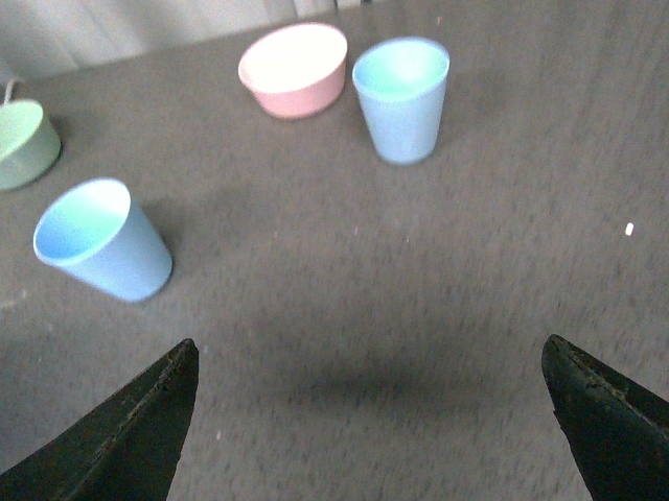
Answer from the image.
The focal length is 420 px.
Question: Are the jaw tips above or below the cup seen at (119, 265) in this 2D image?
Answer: Below

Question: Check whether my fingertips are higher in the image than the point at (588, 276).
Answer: No

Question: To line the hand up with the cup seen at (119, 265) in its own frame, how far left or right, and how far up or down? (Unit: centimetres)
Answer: Left: 16.5 cm and down: 8.7 cm

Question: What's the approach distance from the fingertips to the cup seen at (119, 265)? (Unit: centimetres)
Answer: 18.0 cm

